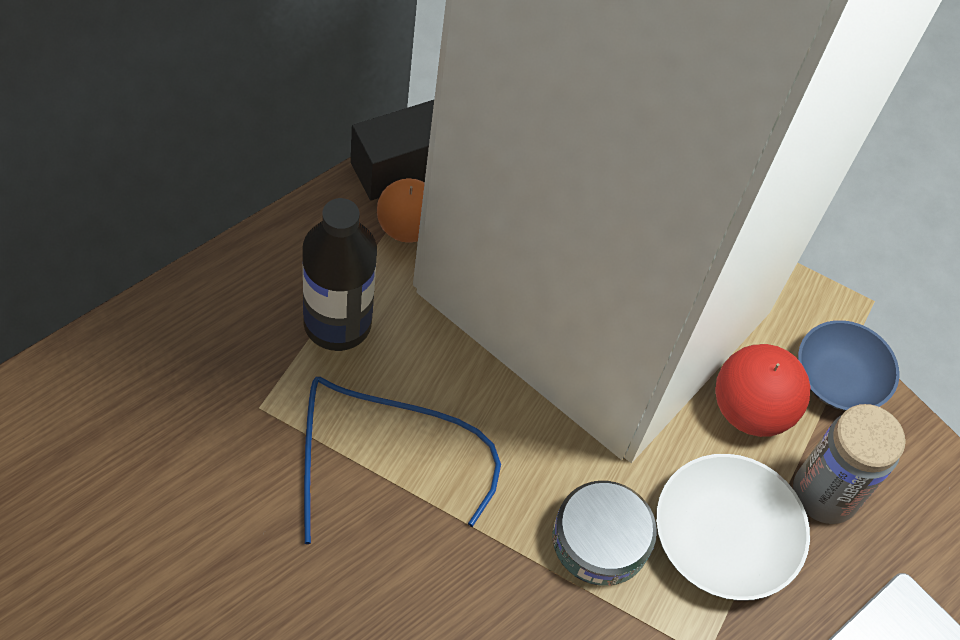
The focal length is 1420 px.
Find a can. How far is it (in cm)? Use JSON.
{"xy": [604, 533], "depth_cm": 118.7}
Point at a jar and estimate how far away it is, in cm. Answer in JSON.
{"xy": [849, 463], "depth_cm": 115.8}
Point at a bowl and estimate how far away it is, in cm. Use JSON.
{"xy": [848, 365], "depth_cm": 133.1}
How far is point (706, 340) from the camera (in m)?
1.140
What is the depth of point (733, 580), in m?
1.208
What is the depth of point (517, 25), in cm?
95.5
